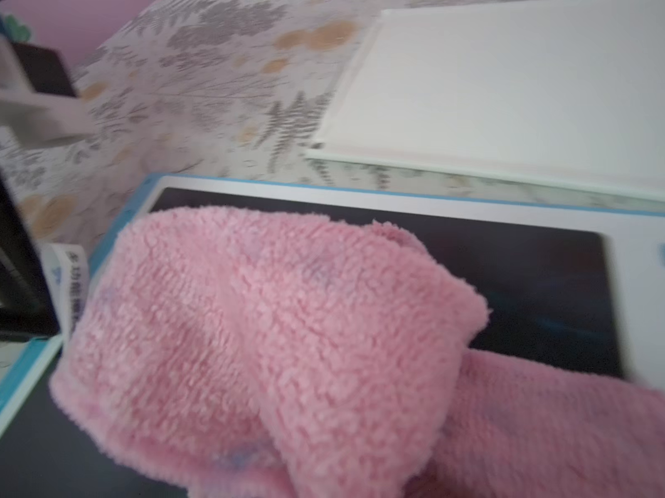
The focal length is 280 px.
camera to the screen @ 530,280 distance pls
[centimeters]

11.4 cm.

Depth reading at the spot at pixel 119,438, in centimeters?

7.1 cm.

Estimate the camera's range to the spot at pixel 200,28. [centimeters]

31.3 cm.

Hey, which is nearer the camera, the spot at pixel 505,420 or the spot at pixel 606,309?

The spot at pixel 505,420.

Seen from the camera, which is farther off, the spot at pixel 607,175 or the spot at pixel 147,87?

The spot at pixel 147,87.

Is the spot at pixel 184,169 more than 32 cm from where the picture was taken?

No.

